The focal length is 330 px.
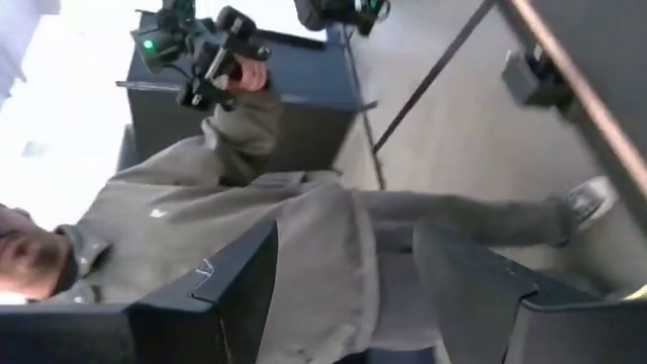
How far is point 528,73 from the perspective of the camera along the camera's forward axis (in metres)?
0.30

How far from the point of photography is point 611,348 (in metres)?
0.04

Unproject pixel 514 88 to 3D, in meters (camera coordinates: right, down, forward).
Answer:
(0.186, -0.090, 0.318)

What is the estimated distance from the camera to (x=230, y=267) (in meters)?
0.07

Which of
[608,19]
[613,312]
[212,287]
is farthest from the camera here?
[608,19]

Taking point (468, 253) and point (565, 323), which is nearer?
point (565, 323)

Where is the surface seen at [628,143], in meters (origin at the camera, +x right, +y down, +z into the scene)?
(0.256, -0.032, 0.273)

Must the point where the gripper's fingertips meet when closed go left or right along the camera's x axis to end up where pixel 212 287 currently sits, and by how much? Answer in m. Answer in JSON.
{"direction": "left", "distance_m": 0.032}

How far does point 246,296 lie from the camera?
7.3 cm

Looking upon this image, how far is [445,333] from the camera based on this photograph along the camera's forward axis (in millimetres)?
86

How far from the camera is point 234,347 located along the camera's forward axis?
0.07 m

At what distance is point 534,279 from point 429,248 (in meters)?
0.03

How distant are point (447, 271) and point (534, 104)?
0.985 ft

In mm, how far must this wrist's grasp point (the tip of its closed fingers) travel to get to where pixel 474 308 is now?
44

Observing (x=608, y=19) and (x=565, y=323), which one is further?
(x=608, y=19)

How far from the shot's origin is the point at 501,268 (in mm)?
71

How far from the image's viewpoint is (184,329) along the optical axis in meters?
0.05

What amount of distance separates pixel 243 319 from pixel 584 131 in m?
0.36

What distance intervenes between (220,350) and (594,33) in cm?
39.7

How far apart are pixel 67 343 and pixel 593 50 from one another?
1.338 feet

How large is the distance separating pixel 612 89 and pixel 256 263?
0.35 m

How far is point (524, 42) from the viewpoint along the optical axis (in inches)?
14.43

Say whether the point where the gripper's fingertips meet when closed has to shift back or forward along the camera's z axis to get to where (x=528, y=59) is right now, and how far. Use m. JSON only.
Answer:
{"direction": "forward", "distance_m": 0.209}

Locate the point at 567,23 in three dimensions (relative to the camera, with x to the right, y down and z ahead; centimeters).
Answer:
(24.3, -15.6, 32.3)

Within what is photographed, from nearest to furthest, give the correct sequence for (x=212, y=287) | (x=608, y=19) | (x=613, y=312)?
(x=613, y=312), (x=212, y=287), (x=608, y=19)

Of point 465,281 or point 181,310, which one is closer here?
point 181,310

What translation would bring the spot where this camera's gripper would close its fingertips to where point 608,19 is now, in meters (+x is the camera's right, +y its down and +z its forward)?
(0.243, -0.162, 0.181)
